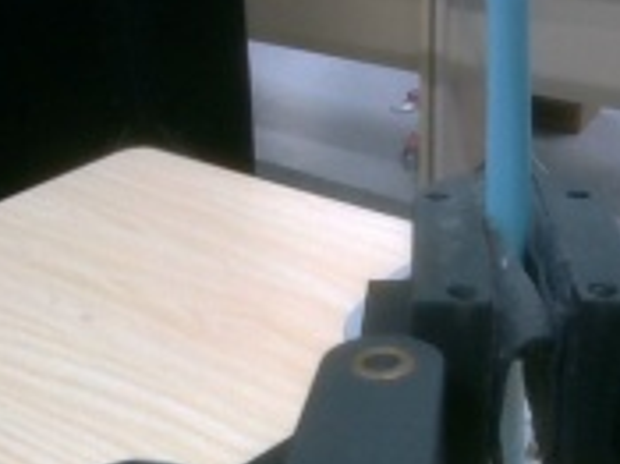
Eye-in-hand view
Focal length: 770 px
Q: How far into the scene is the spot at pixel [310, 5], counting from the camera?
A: 1.88 metres
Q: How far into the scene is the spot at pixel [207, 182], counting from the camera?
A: 0.65 metres
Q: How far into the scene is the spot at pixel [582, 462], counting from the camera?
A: 0.08 metres
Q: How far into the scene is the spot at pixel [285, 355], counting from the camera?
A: 0.45 metres
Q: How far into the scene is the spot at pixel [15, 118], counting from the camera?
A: 1.47 metres
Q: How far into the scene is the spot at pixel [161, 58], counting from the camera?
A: 1.57 metres
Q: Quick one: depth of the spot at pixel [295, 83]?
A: 2.73 metres
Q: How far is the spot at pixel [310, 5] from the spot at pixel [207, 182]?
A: 1.33 metres
